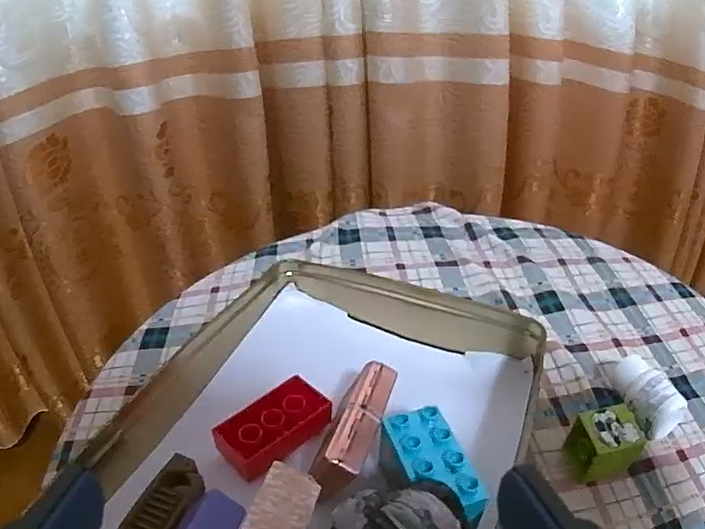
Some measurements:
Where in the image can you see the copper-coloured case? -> (x=356, y=429)
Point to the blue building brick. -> (x=434, y=452)
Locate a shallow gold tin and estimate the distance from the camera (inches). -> (x=414, y=304), 12.7 inches
